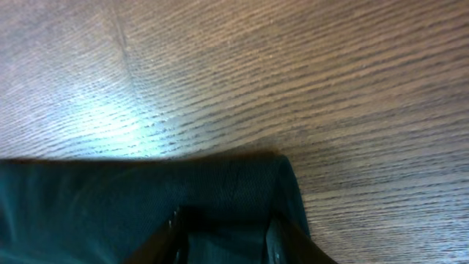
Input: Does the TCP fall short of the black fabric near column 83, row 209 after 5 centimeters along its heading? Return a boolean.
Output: false
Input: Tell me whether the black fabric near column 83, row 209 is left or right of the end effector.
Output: From what I can see, left.
